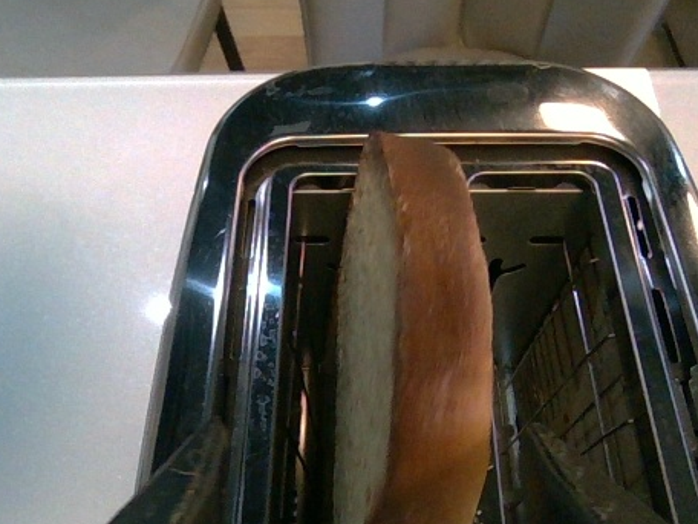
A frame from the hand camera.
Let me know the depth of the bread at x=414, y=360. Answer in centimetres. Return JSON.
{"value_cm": 10.3}
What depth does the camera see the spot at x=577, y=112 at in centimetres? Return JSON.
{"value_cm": 19.2}
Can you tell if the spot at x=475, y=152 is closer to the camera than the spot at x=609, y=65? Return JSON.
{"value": true}
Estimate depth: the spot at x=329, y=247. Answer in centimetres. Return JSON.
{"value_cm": 20.9}
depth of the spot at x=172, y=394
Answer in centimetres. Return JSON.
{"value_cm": 14.5}
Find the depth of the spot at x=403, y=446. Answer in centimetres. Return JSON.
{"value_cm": 9.7}
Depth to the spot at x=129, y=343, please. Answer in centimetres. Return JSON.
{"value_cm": 36.8}
